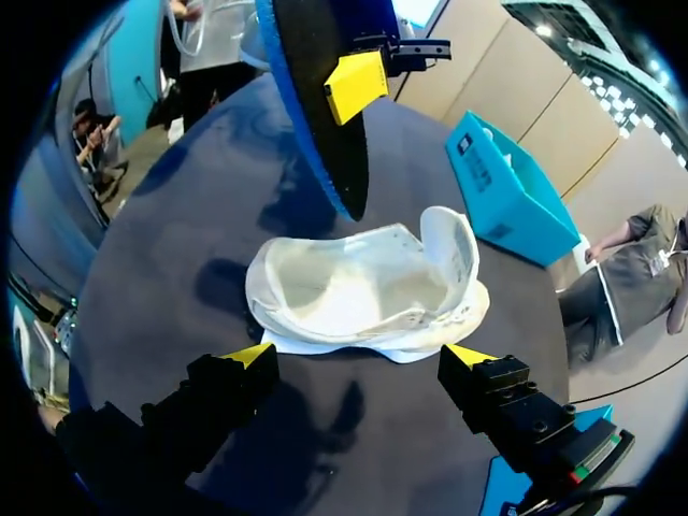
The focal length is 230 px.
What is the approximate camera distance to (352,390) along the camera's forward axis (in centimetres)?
21.6

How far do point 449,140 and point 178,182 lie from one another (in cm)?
66.7

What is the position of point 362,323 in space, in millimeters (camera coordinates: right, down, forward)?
(4, 57, 215)

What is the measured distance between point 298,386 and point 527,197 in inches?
16.99

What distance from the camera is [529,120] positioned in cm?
144.4

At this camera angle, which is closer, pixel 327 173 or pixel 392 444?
pixel 327 173

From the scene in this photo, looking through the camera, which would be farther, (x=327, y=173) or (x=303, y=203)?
(x=303, y=203)

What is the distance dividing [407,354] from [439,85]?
210.2cm

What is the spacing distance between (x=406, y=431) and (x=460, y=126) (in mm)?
692

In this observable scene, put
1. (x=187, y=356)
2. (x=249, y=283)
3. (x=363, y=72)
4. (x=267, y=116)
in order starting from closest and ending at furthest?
1. (x=363, y=72)
2. (x=249, y=283)
3. (x=187, y=356)
4. (x=267, y=116)

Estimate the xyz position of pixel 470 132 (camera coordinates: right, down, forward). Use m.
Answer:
(0.283, -0.336, 0.456)

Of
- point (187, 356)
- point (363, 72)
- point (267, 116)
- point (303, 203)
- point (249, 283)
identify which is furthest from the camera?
point (267, 116)

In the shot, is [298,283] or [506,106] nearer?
[298,283]

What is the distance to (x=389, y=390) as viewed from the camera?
22.7 centimetres

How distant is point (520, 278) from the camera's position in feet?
1.313

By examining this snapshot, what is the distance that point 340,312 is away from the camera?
0.694 ft

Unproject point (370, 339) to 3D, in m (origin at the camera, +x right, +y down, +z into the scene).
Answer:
(0.008, 0.057, 0.166)

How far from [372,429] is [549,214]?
1.508 ft

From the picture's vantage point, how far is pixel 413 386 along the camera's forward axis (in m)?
0.236

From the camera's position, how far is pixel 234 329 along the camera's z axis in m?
0.209

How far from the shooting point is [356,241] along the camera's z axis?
0.631 feet

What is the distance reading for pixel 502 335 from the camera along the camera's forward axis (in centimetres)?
31.2

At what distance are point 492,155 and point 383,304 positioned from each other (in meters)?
0.399
